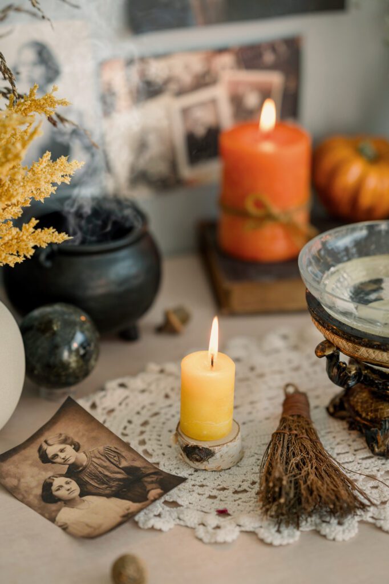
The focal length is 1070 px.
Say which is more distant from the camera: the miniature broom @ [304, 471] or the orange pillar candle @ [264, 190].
the orange pillar candle
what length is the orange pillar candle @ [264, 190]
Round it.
5 in
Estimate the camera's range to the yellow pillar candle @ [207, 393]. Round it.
27 in
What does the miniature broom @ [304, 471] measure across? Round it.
2 in
